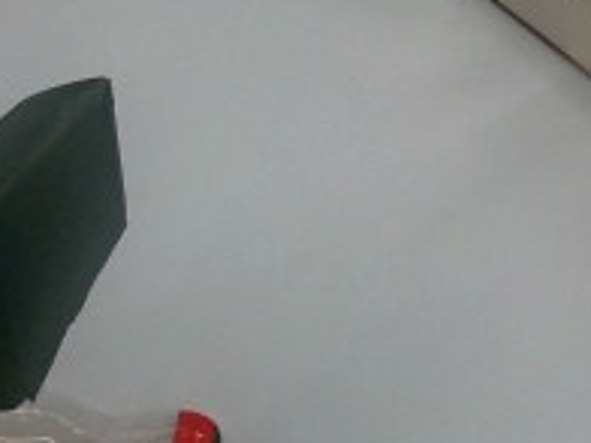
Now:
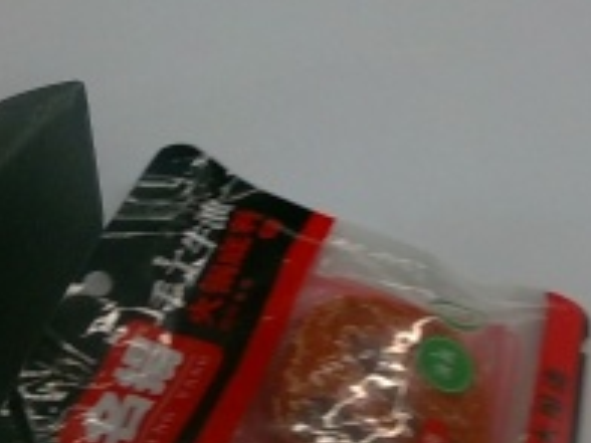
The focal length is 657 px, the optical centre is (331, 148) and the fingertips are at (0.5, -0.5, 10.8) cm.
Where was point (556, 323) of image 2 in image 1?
out of view
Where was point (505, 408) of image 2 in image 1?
out of view
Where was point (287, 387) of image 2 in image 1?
out of view
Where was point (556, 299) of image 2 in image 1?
[187, 419]
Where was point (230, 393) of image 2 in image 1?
out of view
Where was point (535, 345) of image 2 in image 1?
out of view
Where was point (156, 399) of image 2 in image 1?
out of view
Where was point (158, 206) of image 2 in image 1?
out of view
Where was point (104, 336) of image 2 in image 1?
out of view
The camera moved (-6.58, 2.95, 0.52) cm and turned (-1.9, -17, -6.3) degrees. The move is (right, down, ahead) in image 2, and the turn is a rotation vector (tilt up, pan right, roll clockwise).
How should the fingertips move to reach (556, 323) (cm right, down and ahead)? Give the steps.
Match in image 1: out of view, so can't triangulate
Depth ≈ 20.8 cm
Right of the camera = (x - centre x) · depth / focal length = (556 - 331) · 20.8 / 657 = 7.1 cm
Down from the camera = (y - centre y) · depth / focal length = (323 - 148) · 20.8 / 657 = 5.5 cm
From the fingertips = (right, down, depth) - fingertips = (7.1, 5.5, 20.8) - (0.5, -0.5, 10.8) = (6.6, 6.0, 10.0) cm
Between the fingers? no
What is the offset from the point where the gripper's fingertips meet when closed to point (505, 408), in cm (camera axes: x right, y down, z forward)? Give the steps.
Match in image 1: out of view, so can't triangulate
Depth ≈ 18.5 cm
Right of the camera = (x - centre x) · depth / focal length = (505 - 331) · 18.5 / 657 = 4.9 cm
Down from the camera = (y - centre y) · depth / focal length = (408 - 148) · 18.5 / 657 = 7.3 cm
From the fingertips = (right, down, depth) - fingertips = (4.9, 7.3, 18.5) - (0.5, -0.5, 10.8) = (4.4, 7.8, 7.7) cm
Between the fingers? no
